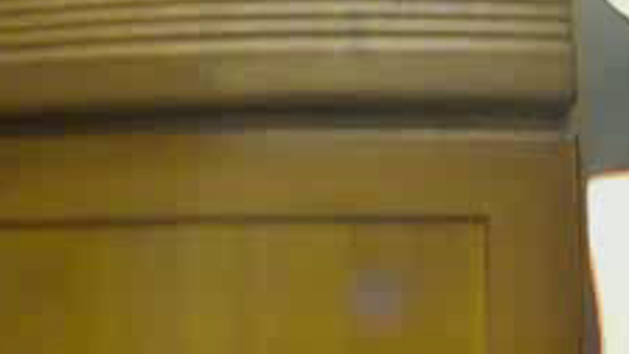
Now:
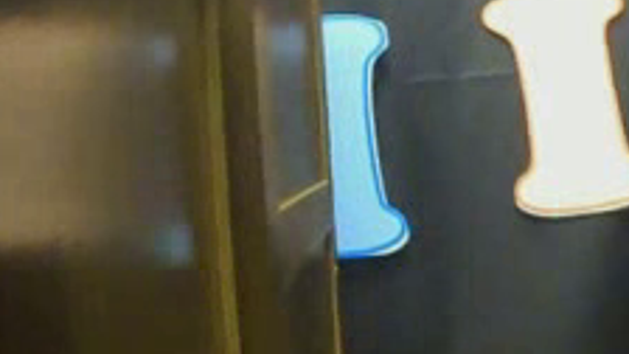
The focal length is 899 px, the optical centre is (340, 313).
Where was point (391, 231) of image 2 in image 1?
out of view
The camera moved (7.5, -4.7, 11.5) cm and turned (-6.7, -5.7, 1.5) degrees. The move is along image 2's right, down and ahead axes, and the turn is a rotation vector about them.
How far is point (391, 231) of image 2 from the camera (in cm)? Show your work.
In image 1: out of view, so can't triangulate
Estimated depth ≈ 107.5 cm
